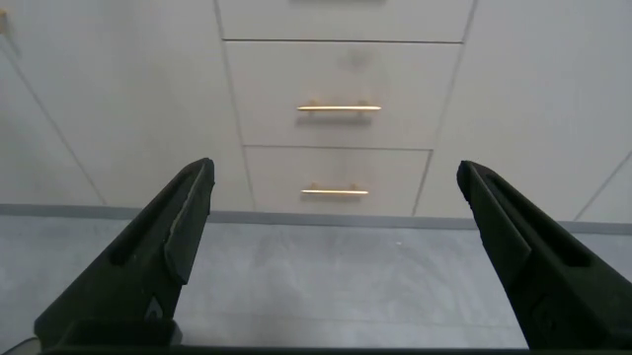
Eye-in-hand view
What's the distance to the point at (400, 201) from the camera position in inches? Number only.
30.5
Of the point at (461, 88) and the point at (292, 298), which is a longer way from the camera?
point at (292, 298)
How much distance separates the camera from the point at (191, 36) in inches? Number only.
21.2
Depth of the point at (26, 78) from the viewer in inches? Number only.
23.7
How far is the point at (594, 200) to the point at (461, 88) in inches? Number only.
20.1
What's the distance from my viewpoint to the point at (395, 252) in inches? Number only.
33.8
